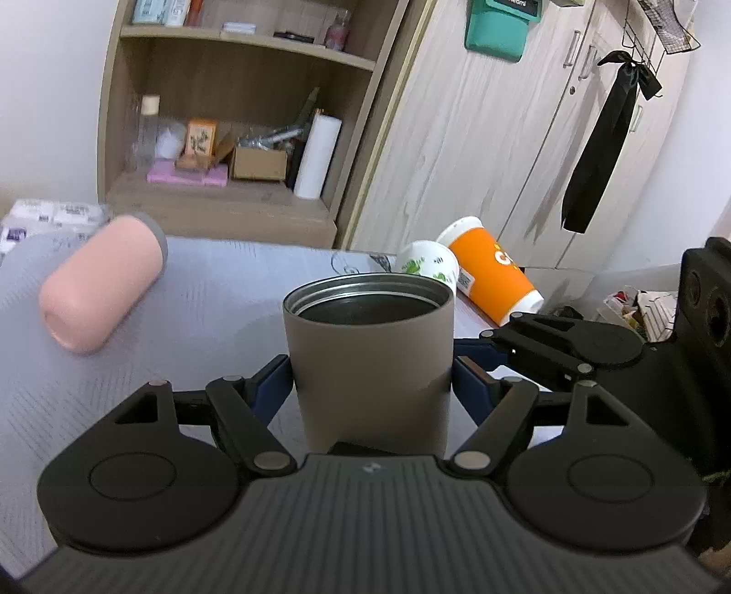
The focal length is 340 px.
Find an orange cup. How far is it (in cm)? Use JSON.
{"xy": [493, 283], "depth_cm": 35.7}
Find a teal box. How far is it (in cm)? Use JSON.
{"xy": [498, 23], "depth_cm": 42.2}
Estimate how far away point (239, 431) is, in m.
0.069
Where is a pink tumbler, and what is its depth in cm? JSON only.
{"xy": [97, 285], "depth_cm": 16.5}
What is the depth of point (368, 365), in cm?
10.8
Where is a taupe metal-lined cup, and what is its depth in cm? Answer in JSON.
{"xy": [369, 341], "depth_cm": 10.5}
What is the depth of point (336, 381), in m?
0.112
